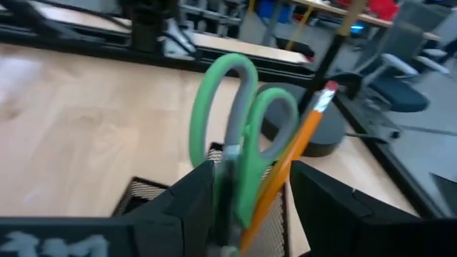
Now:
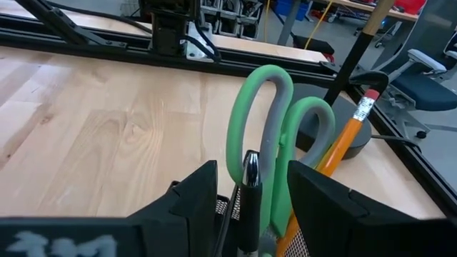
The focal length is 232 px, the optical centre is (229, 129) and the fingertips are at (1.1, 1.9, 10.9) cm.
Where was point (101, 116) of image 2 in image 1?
[73, 112]
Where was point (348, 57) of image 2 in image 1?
[325, 58]
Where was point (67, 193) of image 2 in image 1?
[36, 191]
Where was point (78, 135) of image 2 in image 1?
[48, 133]
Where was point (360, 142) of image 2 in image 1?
[333, 139]
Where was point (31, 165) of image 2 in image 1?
out of view
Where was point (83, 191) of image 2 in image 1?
[53, 190]
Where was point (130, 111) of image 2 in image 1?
[105, 107]
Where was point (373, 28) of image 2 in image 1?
[346, 31]
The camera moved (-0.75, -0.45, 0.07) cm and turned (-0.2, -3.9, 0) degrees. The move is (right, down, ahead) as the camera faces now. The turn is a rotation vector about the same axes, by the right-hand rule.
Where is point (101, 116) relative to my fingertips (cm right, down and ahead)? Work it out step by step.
In image 1: (73, 112)
Lens distortion: small
Without the rotation = (73, 112) rotated by (0.2, 3.9, 0) degrees = (95, 112)
Disparity in x = 95 - 101 = -6 px, too small to triangulate
Depth ≈ 28.8 cm
Right of the camera ≈ -16.1 cm
Down from the camera ≈ -1.7 cm
Offset = (right, down, depth) - fingertips = (-16.1, -1.7, 28.8) - (1.1, 1.9, 10.9) = (-17.2, -3.6, 17.9) cm
Is that point where the fingertips would close? no
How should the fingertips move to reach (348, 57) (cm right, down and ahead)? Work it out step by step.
In image 1: (325, 58)
Lens distortion: small
Without the rotation = (325, 58) rotated by (0.2, 3.9, 0) degrees = (344, 55)
Disparity in x = 344 - 348 = -4 px, too small to triangulate
Depth ≈ 29.5 cm
Right of the camera = (x - centre x) · depth / focal length = (348 - 229) · 29.5 / 232 = 15.1 cm
Down from the camera = (y - centre y) · depth / focal length = (57 - 129) · 29.5 / 232 = -9.2 cm
Offset = (right, down, depth) - fingertips = (15.1, -9.2, 29.5) - (1.1, 1.9, 10.9) = (14.0, -11.1, 18.6) cm
Is that point where the fingertips would close? no
